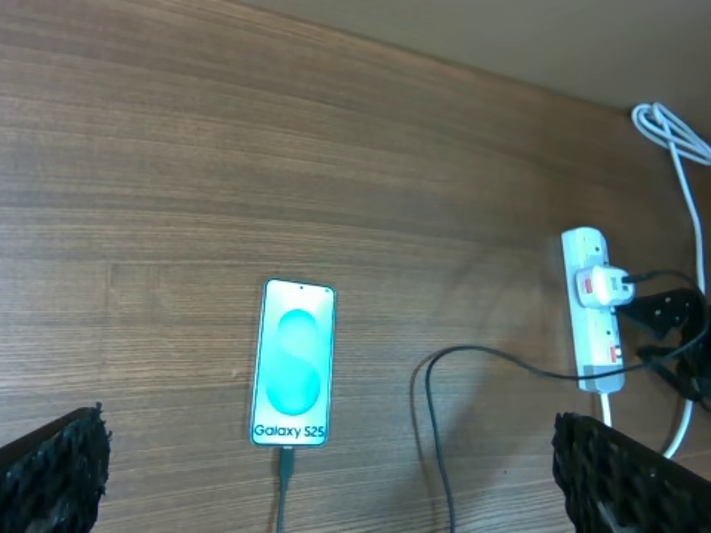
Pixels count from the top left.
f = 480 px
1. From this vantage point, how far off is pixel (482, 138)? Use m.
About 0.61 metres
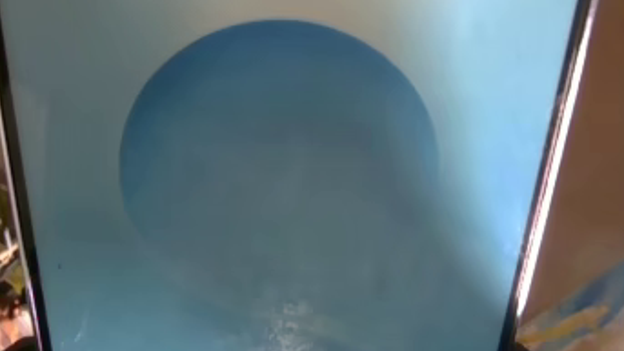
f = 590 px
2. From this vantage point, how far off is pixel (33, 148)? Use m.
About 0.07 metres
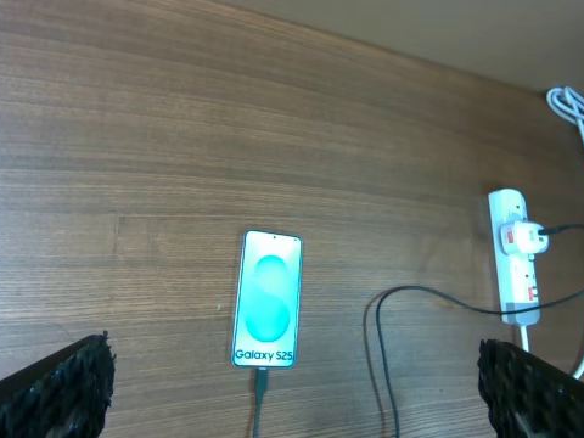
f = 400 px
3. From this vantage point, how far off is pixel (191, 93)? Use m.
About 0.46 metres
